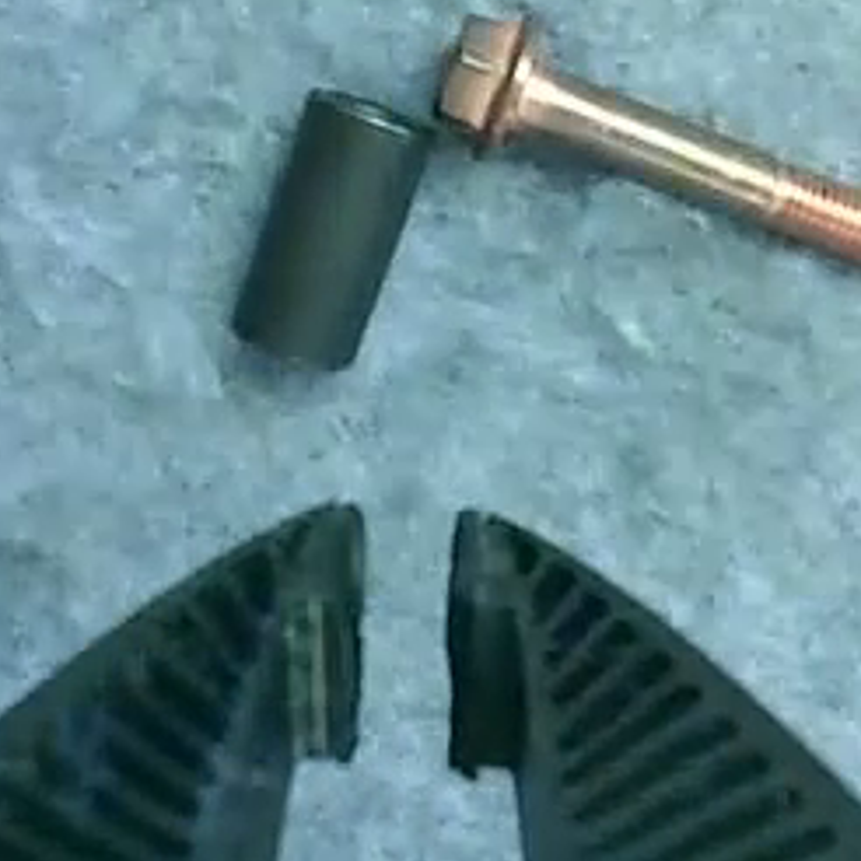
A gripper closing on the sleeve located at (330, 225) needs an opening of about 18 millimetres.
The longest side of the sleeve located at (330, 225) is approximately 37 millimetres.
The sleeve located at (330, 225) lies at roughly 206 millimetres from the camera.
